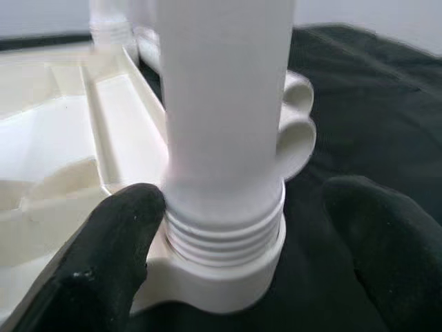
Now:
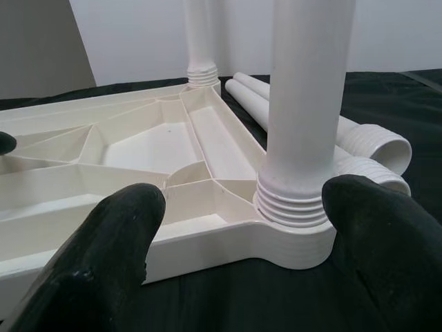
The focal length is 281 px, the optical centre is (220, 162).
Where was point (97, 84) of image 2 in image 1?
out of view
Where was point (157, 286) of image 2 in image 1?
hidden
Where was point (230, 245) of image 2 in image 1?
hidden
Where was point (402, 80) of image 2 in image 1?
[298, 33]
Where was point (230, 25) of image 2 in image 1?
out of view
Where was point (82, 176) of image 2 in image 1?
out of view
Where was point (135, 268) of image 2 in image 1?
on the gripper
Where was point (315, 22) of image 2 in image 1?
out of view
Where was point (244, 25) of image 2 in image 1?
out of view
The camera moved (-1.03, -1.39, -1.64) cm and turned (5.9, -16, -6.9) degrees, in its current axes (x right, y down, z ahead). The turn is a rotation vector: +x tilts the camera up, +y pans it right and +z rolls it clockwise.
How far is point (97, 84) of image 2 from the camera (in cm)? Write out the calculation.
Match in image 1: out of view, so can't triangulate
Depth ≈ 63.8 cm
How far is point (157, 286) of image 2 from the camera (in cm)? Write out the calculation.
Match in image 1: hidden, so can't triangulate
Depth ≈ 18.4 cm
